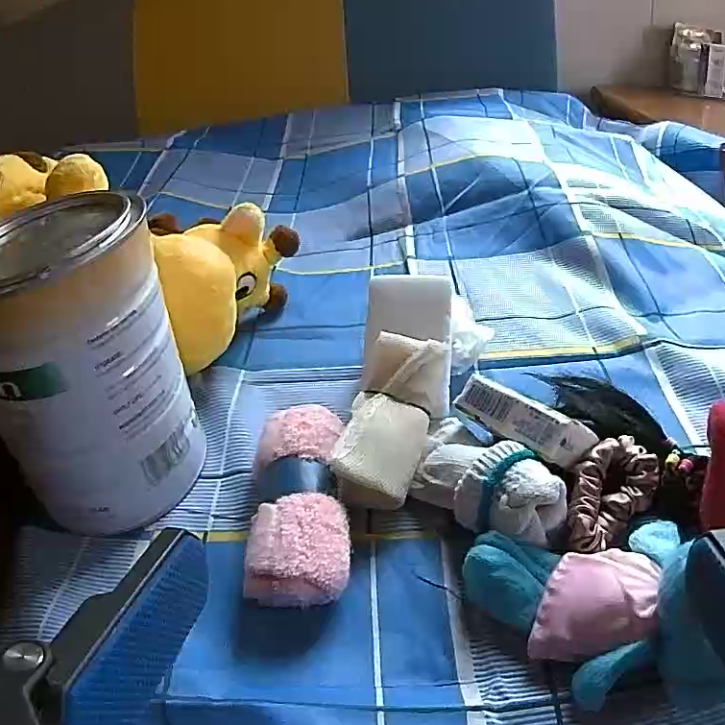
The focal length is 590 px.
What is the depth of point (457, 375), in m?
0.423
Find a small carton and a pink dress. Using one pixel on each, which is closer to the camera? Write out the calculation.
Small carton: at (525, 418), depth ≈ 31.7 cm
Pink dress: at (592, 600), depth ≈ 24.0 cm
Depths: 24.0 < 31.7
Answer: pink dress
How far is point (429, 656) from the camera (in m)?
0.251
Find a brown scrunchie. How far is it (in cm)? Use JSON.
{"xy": [607, 490], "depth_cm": 31.5}
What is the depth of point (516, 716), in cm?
22.3
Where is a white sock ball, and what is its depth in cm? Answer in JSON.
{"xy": [516, 490], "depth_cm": 27.8}
